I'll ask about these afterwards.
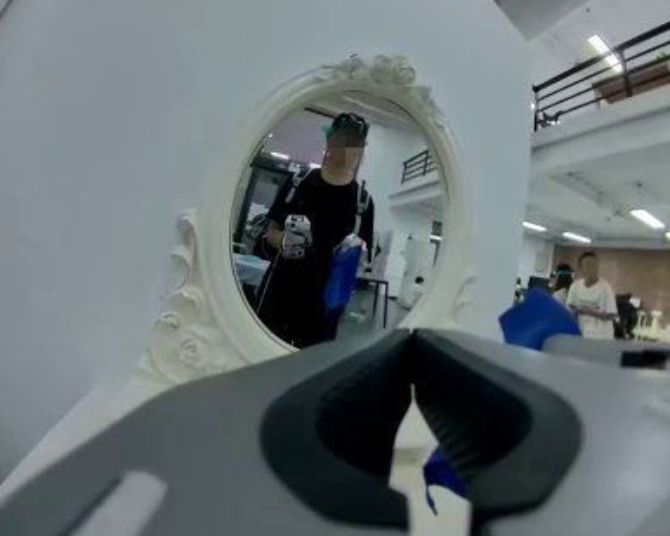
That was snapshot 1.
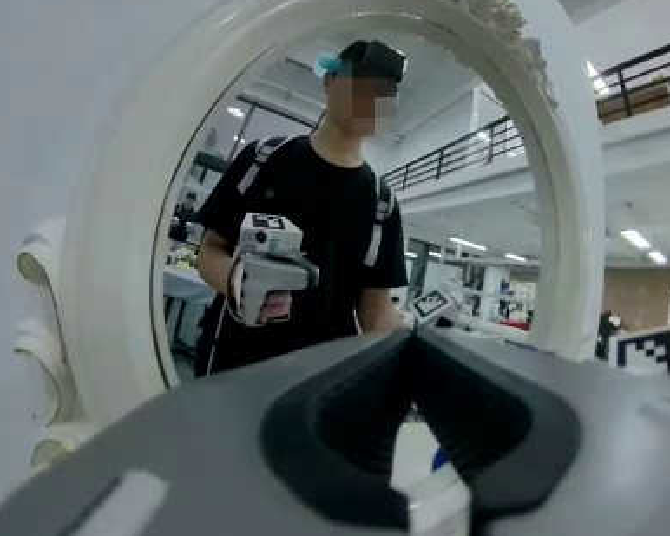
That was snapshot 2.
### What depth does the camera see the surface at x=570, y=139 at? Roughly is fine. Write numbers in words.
Twenty-five centimetres

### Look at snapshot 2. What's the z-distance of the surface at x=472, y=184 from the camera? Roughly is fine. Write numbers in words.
Three hundred six centimetres

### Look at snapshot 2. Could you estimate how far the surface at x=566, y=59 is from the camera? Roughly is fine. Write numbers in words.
Thirty-two centimetres

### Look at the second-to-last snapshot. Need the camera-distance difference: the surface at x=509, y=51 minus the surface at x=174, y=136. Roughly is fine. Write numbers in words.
Ten centimetres

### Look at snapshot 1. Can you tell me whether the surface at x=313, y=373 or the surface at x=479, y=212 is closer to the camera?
The surface at x=313, y=373

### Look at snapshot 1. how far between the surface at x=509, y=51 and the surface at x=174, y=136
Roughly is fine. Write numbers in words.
Ninety-nine centimetres

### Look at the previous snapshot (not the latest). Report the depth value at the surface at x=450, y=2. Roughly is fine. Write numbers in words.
Forty-seven centimetres

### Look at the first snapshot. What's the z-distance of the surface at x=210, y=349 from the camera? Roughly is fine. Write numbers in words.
Fifty centimetres

